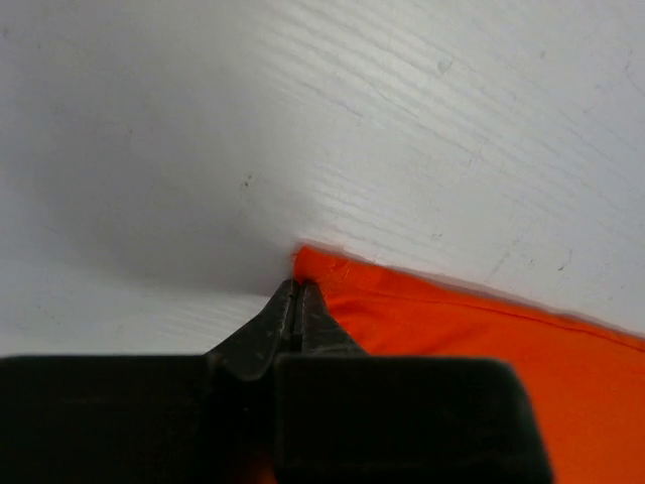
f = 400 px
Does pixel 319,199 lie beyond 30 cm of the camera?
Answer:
no
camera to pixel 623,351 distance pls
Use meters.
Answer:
around 0.208 m
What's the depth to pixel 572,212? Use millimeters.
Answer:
around 158 mm
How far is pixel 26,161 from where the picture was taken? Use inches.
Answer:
around 4.4 in
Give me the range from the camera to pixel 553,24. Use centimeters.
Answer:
around 11.7 cm
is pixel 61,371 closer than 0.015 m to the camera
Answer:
no
